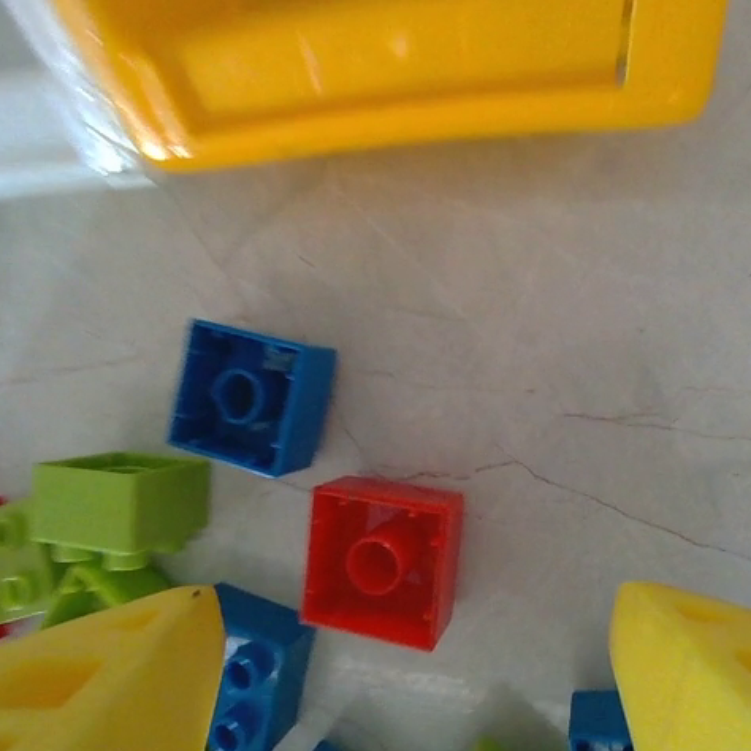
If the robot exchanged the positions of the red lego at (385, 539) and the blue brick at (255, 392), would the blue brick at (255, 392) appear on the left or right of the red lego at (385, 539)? right
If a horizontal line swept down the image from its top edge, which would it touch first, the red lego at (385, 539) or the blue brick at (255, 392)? the blue brick
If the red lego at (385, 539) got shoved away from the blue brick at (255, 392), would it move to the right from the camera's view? yes
